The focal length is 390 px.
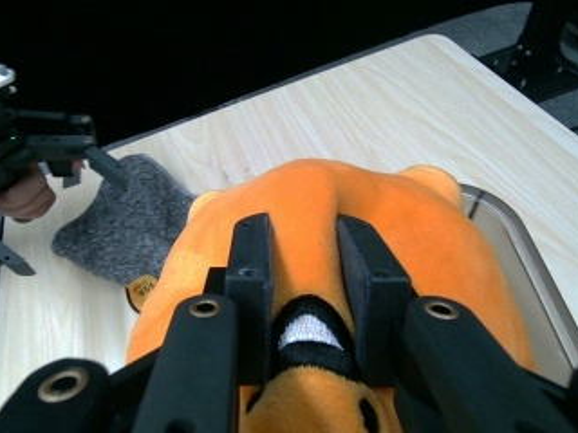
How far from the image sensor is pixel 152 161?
0.404 m

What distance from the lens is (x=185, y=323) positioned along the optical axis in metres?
0.065

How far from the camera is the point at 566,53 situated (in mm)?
1440

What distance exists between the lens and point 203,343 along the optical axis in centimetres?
6.1

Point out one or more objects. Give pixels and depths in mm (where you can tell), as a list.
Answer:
- orange plush toy (421, 224)
- grey fuzzy cloth (123, 224): 356 mm

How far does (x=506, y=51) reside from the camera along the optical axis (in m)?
1.515

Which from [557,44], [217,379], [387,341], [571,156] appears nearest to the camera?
[217,379]

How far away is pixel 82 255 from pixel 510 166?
0.422m

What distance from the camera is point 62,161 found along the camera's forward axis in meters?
0.311

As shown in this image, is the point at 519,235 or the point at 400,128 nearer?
the point at 519,235

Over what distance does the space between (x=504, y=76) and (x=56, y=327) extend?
1.587 m

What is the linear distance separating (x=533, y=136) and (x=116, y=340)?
452mm

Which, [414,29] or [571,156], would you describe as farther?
[414,29]

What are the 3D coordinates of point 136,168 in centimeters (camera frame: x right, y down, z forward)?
(-15.8, -5.0, 39.6)

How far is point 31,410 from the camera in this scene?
51mm

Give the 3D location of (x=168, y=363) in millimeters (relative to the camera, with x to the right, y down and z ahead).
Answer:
(-18, 22, 57)

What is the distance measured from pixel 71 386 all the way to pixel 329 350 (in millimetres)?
46

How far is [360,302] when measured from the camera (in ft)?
0.267
